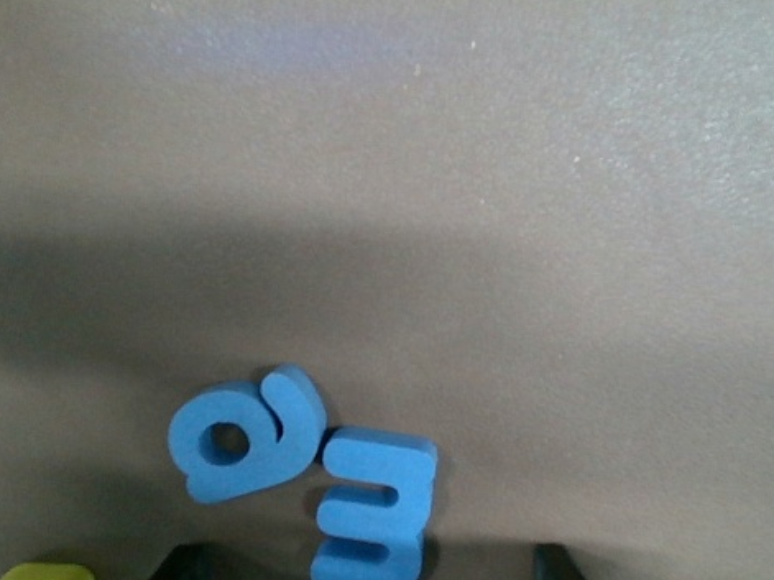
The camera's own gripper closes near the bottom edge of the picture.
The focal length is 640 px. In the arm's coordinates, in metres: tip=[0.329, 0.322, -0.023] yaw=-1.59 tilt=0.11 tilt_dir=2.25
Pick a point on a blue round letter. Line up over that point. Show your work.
Blue round letter: at (247, 431)
Going straight down, the gripper lands at: (372, 559)
Gap right in the image: about -0.022 m
Gap up in the image: about 0.043 m
Image right, in the arm's axes = (cos(yaw), sin(yaw)) = (cos(-1.59), sin(-1.59)) = (-0.019, -1.000)
Image up, in the arm's axes = (-sin(yaw), cos(yaw)) = (1.000, -0.019)
Move = gap right * image right + gap up * image up = -0.022 * (-0.019, -1.000) + 0.043 * (1.000, -0.019) = (0.043, 0.021) m
Target = tip + move = (0.329, 0.322) + (0.043, 0.021) = (0.372, 0.343) m
Length of the move = sqrt(0.043^2 + 0.021^2) = 0.048 m
Lined up before moving (within 0.02 m)? 0.048 >= 0.02, so no
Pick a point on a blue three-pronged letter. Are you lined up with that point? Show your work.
Blue three-pronged letter: at (368, 515)
Going straight down, the gripper lands at: (372, 559)
Gap right in the image: about 0.003 m
Gap up in the image: about 0.024 m
Image right, in the arm's axes = (cos(yaw), sin(yaw)) = (cos(-1.59), sin(-1.59)) = (-0.019, -1.000)
Image up, in the arm's axes = (-sin(yaw), cos(yaw)) = (1.000, -0.019)
Move = gap right * image right + gap up * image up = 0.003 * (-0.019, -1.000) + 0.024 * (1.000, -0.019) = (0.024, -0.003) m
Target = tip + move = (0.329, 0.322) + (0.024, -0.003) = (0.353, 0.319) m
Length of the move = sqrt(0.024^2 + (-0.003)^2) = 0.024 m
Lined up (within 0.02 m)? 0.024 >= 0.02, so no
